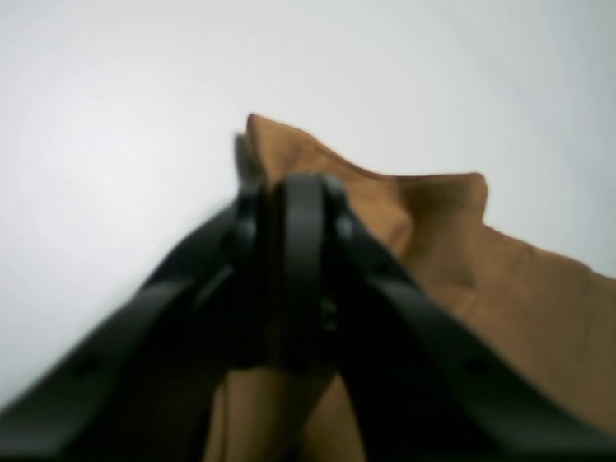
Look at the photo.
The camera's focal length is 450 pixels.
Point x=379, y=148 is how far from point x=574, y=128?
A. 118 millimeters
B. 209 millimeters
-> A.
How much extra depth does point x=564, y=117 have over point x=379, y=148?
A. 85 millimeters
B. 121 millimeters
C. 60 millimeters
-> C.
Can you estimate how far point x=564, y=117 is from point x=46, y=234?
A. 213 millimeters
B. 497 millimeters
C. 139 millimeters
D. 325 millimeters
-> A.
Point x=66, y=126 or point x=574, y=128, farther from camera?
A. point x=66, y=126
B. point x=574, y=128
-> B.
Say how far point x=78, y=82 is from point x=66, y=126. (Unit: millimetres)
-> 12 millimeters
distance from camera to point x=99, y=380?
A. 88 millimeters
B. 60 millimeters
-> B.
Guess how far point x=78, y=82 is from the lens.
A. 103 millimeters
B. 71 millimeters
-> A.
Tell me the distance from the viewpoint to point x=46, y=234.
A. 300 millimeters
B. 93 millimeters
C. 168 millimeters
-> B.
